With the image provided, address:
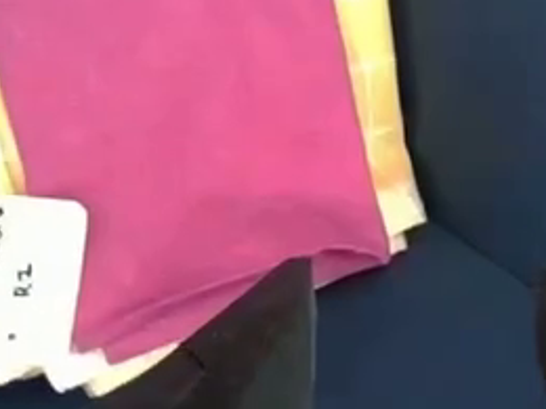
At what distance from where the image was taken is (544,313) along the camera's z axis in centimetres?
9.5

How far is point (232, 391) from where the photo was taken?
0.066 meters

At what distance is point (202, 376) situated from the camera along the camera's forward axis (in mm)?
69

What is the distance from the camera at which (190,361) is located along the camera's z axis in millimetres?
73

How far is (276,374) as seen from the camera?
3.10 inches

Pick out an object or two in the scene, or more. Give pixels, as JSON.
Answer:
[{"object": "folded purple towel", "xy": [152, 26]}, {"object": "orange patterned towel", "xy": [355, 26]}, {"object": "white handwritten tag", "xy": [26, 280]}]
